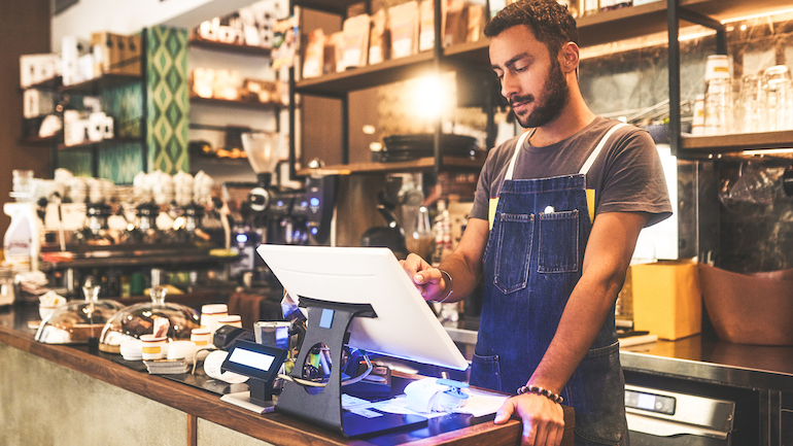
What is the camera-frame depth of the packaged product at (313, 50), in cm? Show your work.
Opposite edges: (315, 29), (312, 77)
True size parallel to the image plane ≈ 24.8 cm
Size in pixels = sqrt((315 - 312)^2 + (77 - 29)^2) = 48 px
Focal length ≈ 690 px
Depth = focal length * true size / size in pixels = 690 * 24.8 / 48 = 356.5 cm
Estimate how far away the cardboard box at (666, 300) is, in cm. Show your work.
Opposite edges: (666, 261), (666, 339)
True size parallel to the image plane ≈ 26.1 cm
Size in pixels = 339 - 261 = 78 px
Depth = focal length * true size / size in pixels = 690 * 26.1 / 78 = 230.9 cm
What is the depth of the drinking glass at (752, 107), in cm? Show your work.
Opposite edges: (751, 75), (751, 132)
True size parallel to the image plane ≈ 17.7 cm
Size in pixels = 132 - 75 = 57 px
Depth = focal length * true size / size in pixels = 690 * 17.7 / 57 = 214.3 cm
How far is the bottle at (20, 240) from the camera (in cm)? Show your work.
Opposite edges: (22, 203), (22, 268)
True size parallel to the image plane ≈ 34.1 cm
Size in pixels = 268 - 203 = 65 px
Depth = focal length * true size / size in pixels = 690 * 34.1 / 65 = 362.0 cm
